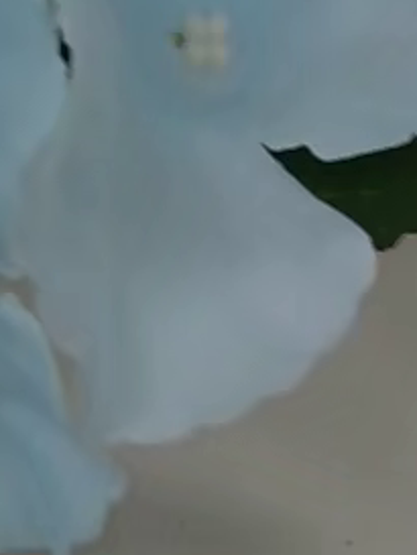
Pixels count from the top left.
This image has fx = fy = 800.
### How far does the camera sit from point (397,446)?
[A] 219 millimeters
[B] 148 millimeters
B

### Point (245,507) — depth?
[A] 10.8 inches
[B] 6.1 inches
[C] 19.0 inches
B

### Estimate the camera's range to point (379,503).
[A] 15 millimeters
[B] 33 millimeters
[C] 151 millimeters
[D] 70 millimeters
C

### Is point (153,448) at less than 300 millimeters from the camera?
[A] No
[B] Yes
B

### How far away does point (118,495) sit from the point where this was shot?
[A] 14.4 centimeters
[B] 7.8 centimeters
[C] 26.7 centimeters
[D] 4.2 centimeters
A

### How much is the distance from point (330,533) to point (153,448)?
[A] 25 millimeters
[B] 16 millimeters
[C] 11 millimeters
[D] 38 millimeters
D

